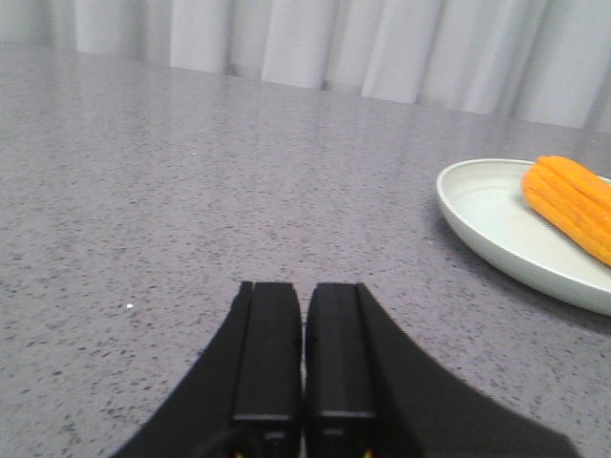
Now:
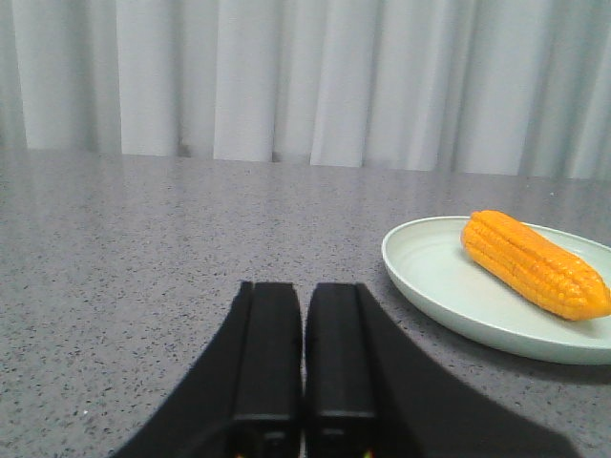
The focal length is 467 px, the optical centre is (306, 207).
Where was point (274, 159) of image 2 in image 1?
[324, 87]
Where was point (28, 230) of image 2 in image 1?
[77, 129]
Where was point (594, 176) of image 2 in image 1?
out of view
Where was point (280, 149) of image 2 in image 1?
[331, 76]
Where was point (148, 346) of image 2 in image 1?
[193, 251]
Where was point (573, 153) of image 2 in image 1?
out of view
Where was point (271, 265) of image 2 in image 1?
[317, 190]
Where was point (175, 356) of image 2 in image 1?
[219, 263]
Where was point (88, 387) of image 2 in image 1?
[134, 282]
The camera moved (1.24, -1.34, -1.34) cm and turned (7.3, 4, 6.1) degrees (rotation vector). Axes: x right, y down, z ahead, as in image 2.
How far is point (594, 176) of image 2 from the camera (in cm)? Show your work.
Same point in image 1: out of view, so can't triangulate
Depth by eye ≈ 73.0 cm
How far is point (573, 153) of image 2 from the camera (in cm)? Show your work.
Same point in image 1: out of view, so can't triangulate
Depth by eye ≈ 71.7 cm
